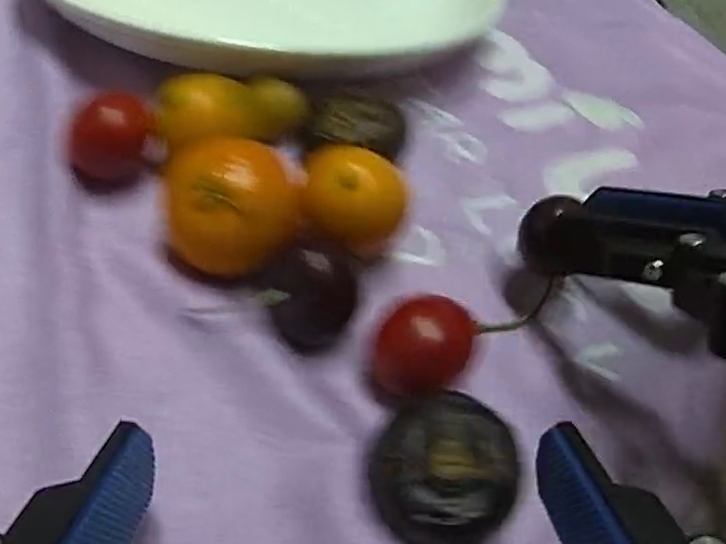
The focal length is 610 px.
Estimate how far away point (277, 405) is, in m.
0.160
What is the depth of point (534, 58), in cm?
31.3
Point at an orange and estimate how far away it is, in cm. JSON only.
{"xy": [230, 194], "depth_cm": 16.2}
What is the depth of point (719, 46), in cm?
126.8
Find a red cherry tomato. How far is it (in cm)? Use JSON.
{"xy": [422, 350], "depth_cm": 15.5}
